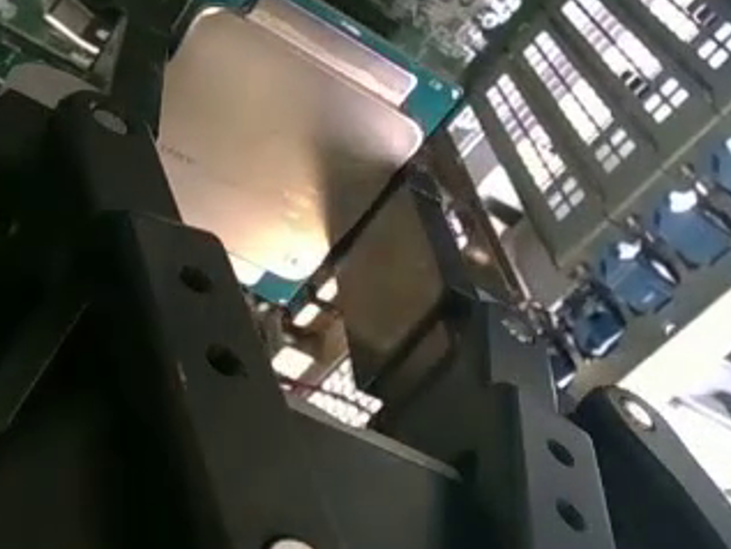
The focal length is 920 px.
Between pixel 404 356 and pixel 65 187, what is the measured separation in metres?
0.055

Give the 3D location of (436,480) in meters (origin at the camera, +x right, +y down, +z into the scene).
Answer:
(0.007, 0.020, 0.093)

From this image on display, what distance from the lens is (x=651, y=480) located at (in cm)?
11.3

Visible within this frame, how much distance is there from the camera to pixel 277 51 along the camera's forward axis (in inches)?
5.31

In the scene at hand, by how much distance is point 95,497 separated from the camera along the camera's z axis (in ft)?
0.234

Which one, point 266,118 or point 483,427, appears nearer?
point 483,427

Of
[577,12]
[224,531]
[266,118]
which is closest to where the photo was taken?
[224,531]

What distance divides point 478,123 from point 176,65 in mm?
224

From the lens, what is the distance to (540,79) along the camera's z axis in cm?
32.5

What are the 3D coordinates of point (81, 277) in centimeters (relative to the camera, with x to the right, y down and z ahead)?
(-2.8, 0.0, 8.8)

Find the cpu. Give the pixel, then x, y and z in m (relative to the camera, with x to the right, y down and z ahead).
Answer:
(284,146), at (-0.013, -0.021, 0.145)

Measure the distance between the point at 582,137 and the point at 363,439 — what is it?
8.70 inches

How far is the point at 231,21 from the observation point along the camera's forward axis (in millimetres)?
130

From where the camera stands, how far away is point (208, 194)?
0.490 ft

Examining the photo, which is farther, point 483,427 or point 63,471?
point 483,427

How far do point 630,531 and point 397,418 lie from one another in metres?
0.030

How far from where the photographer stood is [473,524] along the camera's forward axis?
0.298 ft

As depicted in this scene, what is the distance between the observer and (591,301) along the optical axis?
0.925ft
